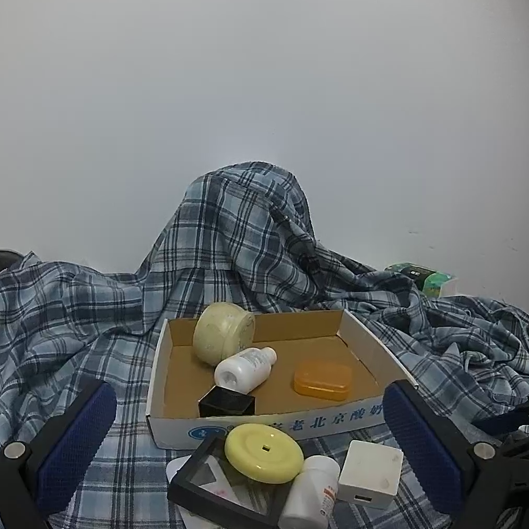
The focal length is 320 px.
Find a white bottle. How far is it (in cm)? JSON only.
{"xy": [240, 373], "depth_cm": 28.9}
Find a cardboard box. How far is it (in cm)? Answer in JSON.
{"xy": [324, 335], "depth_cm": 43.0}
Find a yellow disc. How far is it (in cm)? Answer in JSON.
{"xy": [266, 455], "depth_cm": 19.9}
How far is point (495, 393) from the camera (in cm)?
27.9
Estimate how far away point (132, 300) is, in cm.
41.8
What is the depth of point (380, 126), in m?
0.569
